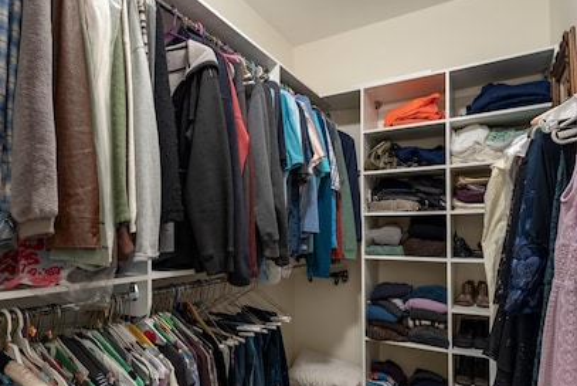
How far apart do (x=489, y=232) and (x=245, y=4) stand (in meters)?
1.95

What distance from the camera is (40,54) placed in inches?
27.3

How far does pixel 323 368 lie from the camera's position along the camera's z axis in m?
2.34

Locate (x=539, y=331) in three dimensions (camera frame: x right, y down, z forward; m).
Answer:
(0.61, 0.35, 0.96)

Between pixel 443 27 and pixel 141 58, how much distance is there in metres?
2.24

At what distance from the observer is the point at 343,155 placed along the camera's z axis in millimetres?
2313

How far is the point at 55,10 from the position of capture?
79 centimetres

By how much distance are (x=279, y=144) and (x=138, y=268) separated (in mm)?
824

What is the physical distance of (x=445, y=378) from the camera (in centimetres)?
224

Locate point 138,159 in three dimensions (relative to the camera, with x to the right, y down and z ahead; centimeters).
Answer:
(-38, -8, 88)

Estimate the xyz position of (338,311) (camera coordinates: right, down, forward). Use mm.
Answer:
(347, 883, 2668)

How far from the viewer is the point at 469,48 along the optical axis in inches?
99.5

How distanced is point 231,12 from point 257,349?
1.94m

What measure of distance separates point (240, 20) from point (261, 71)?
2.16 ft

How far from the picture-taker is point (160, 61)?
1050 mm

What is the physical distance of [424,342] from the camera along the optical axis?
2.07 meters

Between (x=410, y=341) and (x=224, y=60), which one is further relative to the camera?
(x=410, y=341)

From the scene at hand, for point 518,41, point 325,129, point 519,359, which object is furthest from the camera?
point 518,41

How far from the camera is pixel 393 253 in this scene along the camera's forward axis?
226cm

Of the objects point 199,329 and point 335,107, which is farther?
point 335,107

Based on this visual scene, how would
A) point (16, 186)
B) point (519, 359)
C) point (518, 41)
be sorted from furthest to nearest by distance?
point (518, 41) > point (519, 359) > point (16, 186)

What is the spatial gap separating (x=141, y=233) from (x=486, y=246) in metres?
1.29
